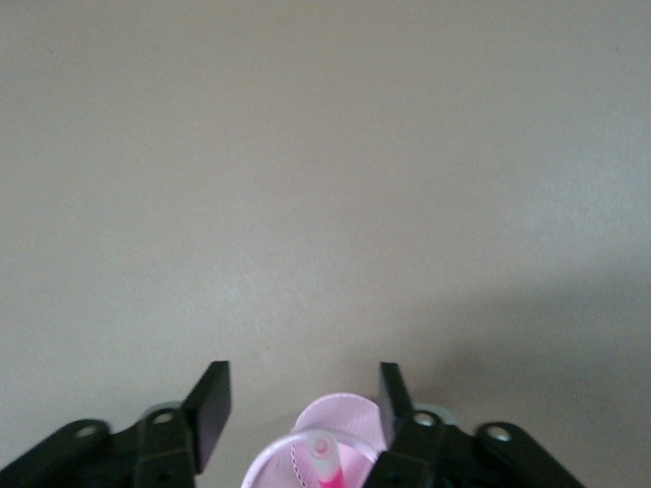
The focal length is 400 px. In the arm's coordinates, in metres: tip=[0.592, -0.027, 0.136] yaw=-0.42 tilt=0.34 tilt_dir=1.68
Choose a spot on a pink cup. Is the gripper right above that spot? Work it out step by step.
Pink cup: at (351, 419)
Spot straight below the gripper: (347, 366)
Gap right in the image ≈ 0.007 m
Gap up in the image ≈ -0.031 m
Image right, in the arm's axes = (cos(yaw), sin(yaw)) = (cos(-0.42), sin(-0.42)) = (0.913, -0.408)
Image up, in the arm's axes = (-sin(yaw), cos(yaw)) = (0.408, 0.913)
Move = gap right × image right + gap up × image up = 0.007 × (0.913, -0.408) + (-0.031) × (0.408, 0.913) = (-0.006, -0.031) m
Target = tip + move = (0.592, -0.027) + (-0.006, -0.031) = (0.586, -0.058) m
Length of the move = √((-0.006)² + (-0.031)²) = 0.032 m
Lined up (within 0.02 m)? 0.032 ≥ 0.02, so no
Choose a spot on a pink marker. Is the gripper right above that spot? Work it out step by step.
Pink marker: at (329, 466)
Spot straight below the gripper: (347, 366)
Gap right in the image ≈ 0.001 m
Gap up in the image ≈ -0.042 m
Image right, in the arm's axes = (cos(yaw), sin(yaw)) = (cos(-0.42), sin(-0.42)) = (0.913, -0.408)
Image up, in the arm's axes = (-sin(yaw), cos(yaw)) = (0.408, 0.913)
Move = gap right × image right + gap up × image up = 0.001 × (0.913, -0.408) + (-0.042) × (0.408, 0.913) = (-0.016, -0.039) m
Target = tip + move = (0.592, -0.027) + (-0.016, -0.039) = (0.576, -0.066) m
Length of the move = √((-0.016)² + (-0.039)²) = 0.042 m
Lined up (within 0.02 m)? 0.042 ≥ 0.02, so no
